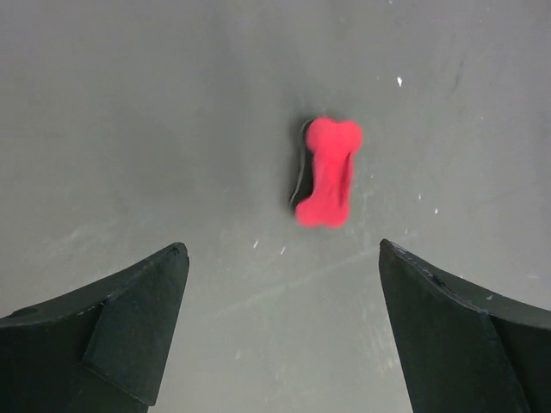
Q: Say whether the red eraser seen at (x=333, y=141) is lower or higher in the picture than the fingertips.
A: higher
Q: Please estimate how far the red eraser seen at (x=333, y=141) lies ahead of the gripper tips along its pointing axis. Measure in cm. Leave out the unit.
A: 8.7
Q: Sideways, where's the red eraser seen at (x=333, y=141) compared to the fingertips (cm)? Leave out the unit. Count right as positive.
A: 3.2
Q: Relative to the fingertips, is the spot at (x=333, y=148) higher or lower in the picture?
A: higher
